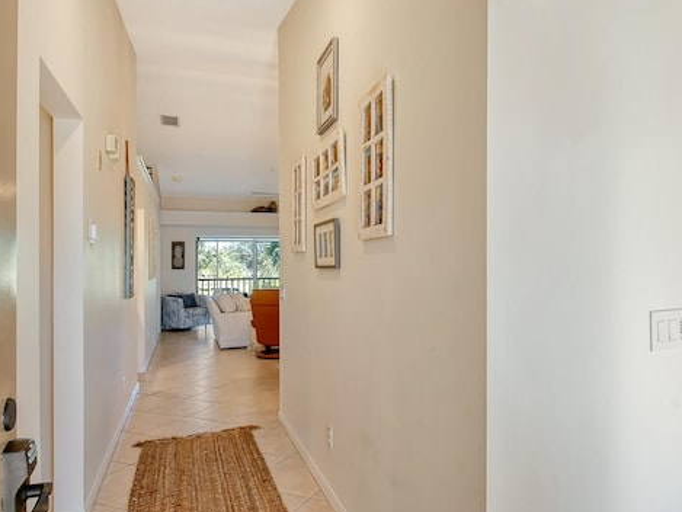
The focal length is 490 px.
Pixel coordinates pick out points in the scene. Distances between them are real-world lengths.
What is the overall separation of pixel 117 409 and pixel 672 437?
11.2 feet

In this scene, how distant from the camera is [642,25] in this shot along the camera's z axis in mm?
1518

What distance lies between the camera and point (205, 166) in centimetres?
819

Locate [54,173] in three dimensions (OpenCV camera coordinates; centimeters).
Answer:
(-137, -39, 249)

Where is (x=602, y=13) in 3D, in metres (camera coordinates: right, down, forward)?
(0.80, -0.74, 1.46)

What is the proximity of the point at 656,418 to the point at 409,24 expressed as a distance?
5.11ft

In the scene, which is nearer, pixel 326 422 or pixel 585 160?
pixel 585 160

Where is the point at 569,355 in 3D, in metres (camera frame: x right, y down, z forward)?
(0.66, 0.29, 1.35)

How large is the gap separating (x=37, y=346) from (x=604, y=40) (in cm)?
213

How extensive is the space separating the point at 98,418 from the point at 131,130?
2481mm

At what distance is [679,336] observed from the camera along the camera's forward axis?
60.2 inches

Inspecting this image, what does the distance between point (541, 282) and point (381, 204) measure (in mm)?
753

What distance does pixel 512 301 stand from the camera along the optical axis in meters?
1.27

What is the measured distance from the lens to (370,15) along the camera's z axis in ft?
6.82

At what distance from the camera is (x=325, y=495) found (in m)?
2.62

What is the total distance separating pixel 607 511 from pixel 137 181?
198 inches

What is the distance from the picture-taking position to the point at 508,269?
127cm

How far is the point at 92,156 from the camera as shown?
274 centimetres

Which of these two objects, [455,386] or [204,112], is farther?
[204,112]

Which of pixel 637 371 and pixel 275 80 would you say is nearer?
pixel 637 371

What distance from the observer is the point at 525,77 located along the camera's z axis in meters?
1.31

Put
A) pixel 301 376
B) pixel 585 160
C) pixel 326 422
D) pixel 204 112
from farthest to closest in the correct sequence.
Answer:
pixel 204 112 > pixel 301 376 > pixel 326 422 > pixel 585 160

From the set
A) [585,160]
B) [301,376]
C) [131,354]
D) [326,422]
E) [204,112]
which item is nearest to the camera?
[585,160]
